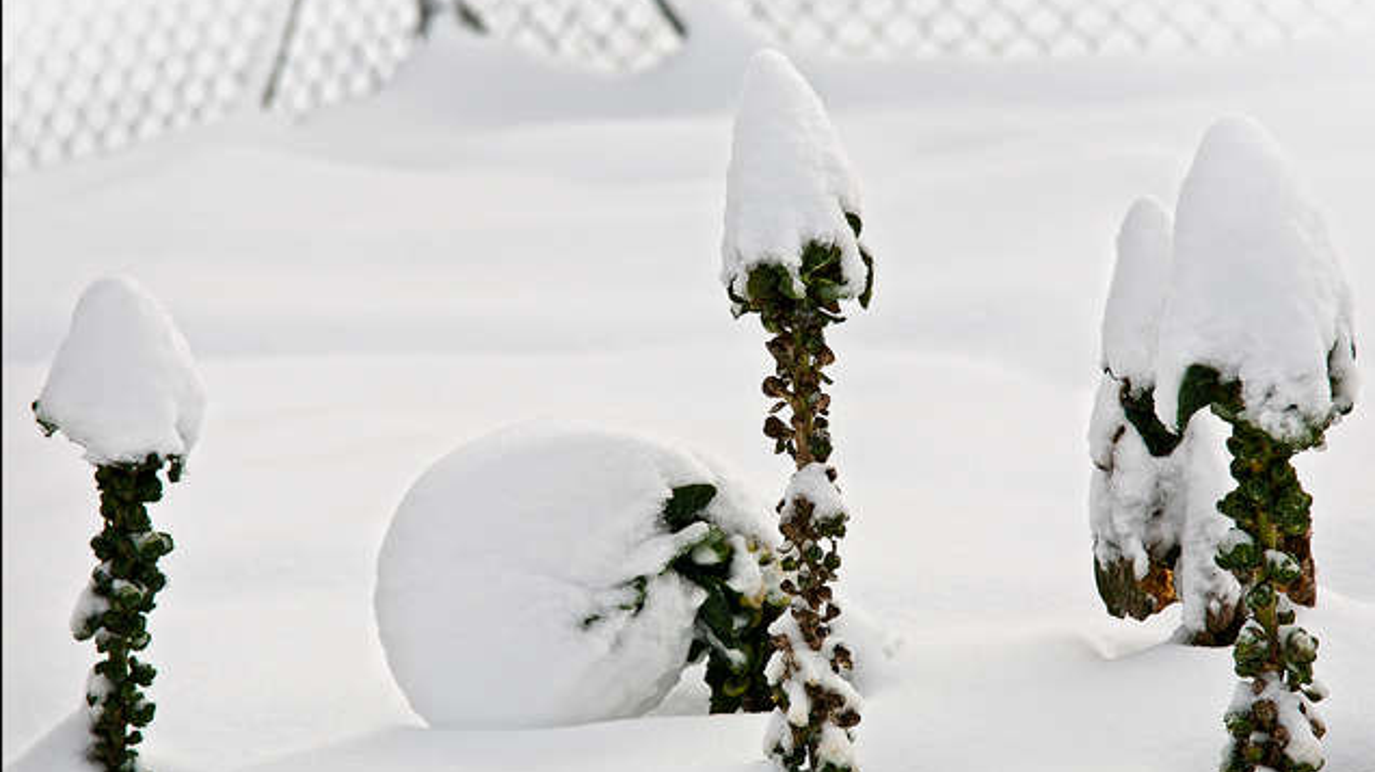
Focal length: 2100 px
Comparing the snow cap on plant near [1255, 293] with the round snow lump, the object at greater depth is the round snow lump.
The distance from the camera to the short snow-capped plant near [798, 310] is 1.61 metres.
Judging by eye, the point at [107, 377] is 1.81 metres from the camera.
Along the camera's viewing axis, the point at [757, 286] is 1.59 metres out.
When the point at [1263, 210] and the point at [1112, 437] are compared by camera distance, the farther is the point at [1112, 437].
A string stretched from the round snow lump near [548, 574] to the snow cap on plant near [1255, 293] would measure 0.68 metres.
